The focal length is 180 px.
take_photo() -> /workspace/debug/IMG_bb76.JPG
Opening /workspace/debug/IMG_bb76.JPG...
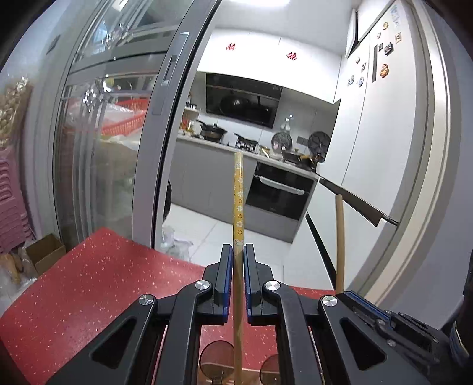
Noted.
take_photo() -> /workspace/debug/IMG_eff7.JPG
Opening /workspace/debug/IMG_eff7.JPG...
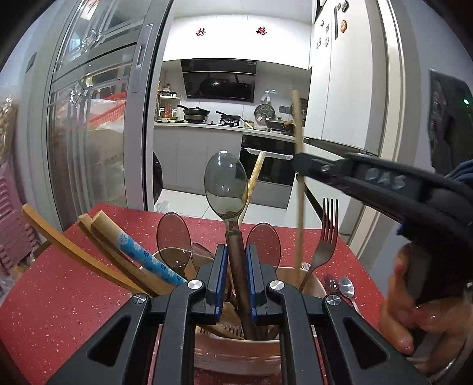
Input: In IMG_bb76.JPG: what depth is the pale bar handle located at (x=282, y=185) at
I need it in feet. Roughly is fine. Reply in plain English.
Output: 6 ft or so.
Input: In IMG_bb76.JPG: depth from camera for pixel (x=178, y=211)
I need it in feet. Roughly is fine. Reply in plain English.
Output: It's roughly 6 ft from the lens.
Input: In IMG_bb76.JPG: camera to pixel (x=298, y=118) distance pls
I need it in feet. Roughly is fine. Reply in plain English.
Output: Pixel (x=298, y=118) sits about 6 ft away.
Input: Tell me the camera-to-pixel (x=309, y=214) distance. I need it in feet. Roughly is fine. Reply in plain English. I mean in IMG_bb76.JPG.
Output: Roughly 4 ft from the viewpoint.
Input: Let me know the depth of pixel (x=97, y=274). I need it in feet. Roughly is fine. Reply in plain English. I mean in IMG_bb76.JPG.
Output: Looks like 1 ft.
